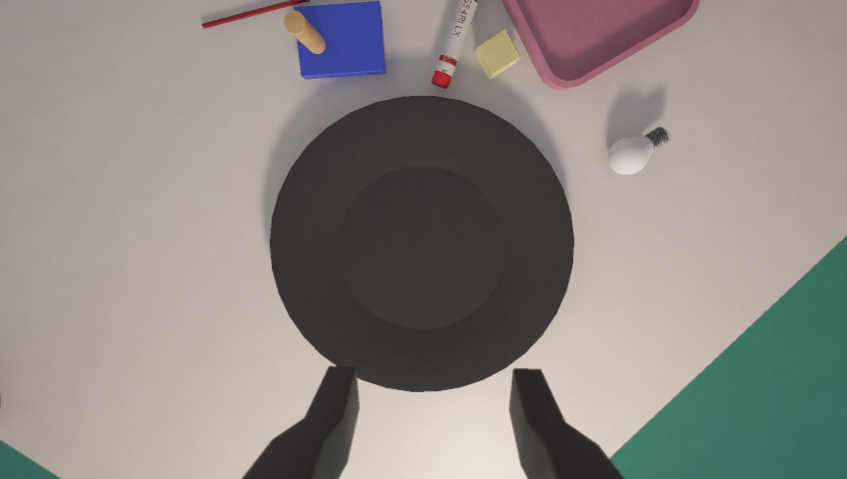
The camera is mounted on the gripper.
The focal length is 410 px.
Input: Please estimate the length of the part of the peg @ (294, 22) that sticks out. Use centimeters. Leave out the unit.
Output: 5.3
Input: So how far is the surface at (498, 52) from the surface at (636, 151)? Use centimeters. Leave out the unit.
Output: 12.7
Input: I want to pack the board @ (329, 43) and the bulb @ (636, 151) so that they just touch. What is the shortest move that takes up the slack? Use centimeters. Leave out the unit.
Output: 18.7
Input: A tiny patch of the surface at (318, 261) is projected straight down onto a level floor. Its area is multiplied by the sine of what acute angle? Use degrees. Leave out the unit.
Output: 73
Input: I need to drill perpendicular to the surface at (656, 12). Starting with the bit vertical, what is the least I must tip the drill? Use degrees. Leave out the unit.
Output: 0
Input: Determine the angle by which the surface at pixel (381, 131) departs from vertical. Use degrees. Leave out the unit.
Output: 74
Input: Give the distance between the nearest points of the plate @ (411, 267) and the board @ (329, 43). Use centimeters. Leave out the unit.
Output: 2.3
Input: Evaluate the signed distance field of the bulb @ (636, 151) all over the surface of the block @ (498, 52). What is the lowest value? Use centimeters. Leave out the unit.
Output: 10.0
